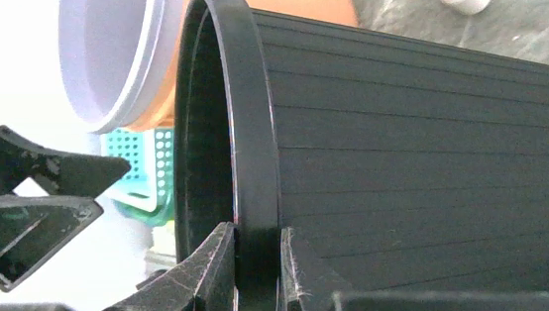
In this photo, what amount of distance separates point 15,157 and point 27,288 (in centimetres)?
50.5

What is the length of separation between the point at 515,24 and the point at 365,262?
0.336m

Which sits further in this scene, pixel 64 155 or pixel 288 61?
pixel 64 155

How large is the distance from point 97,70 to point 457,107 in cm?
42.1

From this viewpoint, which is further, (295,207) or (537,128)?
(537,128)

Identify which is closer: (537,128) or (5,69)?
(537,128)

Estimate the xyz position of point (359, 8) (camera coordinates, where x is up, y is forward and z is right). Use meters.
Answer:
(0.174, 0.520, 0.101)

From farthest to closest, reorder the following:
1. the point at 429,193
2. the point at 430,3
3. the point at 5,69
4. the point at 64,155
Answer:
the point at 5,69
the point at 430,3
the point at 64,155
the point at 429,193

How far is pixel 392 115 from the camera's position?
0.180 m

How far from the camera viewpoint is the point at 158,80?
347 mm

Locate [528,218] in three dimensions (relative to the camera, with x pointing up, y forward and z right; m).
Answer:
(-0.031, 0.207, 0.124)

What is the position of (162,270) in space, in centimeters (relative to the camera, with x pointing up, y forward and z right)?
(-23.3, 85.6, -22.7)

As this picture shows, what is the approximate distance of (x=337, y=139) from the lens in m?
0.164

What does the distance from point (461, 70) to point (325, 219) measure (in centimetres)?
11.7

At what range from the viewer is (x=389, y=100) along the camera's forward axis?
7.21 inches

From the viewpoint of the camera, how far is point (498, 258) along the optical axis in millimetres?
194

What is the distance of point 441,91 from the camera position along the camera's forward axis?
202 millimetres

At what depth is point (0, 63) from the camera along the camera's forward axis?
770 mm

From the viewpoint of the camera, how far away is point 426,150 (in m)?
0.184

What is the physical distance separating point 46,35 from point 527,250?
876mm

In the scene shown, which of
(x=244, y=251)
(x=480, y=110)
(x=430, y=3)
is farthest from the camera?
(x=430, y=3)

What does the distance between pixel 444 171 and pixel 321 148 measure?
0.206ft

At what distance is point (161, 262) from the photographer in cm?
86.4
